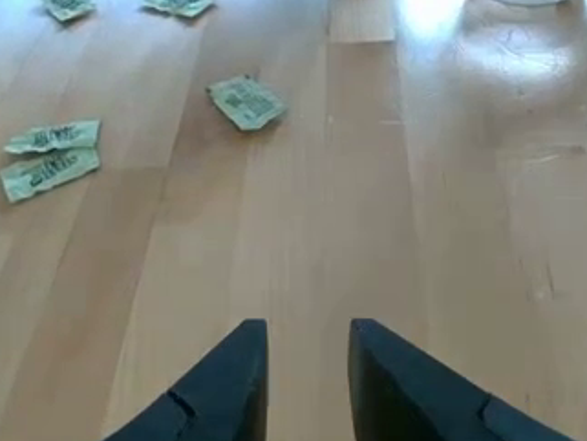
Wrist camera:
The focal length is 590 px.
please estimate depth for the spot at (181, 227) It's about 32.2 cm away.
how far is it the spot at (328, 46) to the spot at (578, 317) Roughly 25.5 cm in a straight line.
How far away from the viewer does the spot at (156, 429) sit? Estimated at 6.3 cm.
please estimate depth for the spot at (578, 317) Looks like 27.1 cm.
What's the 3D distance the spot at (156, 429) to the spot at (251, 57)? Just about 39.4 cm.
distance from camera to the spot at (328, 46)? It's roughly 43.5 cm from the lens.
